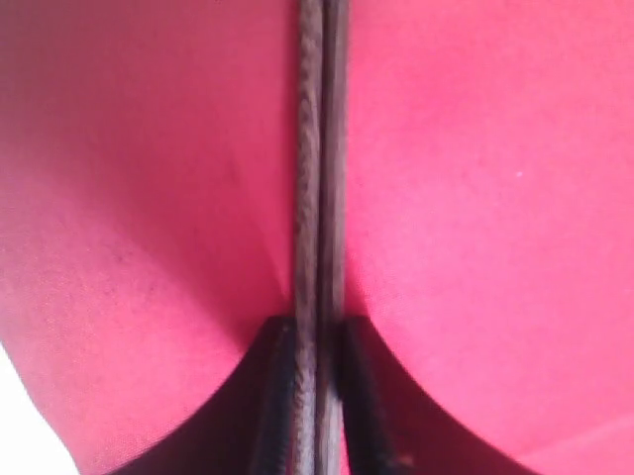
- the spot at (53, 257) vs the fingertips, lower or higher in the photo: higher
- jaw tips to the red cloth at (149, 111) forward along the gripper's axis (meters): 0.014
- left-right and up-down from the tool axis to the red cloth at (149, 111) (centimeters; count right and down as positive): -3.8, -5.5
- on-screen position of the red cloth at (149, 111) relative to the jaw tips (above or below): above
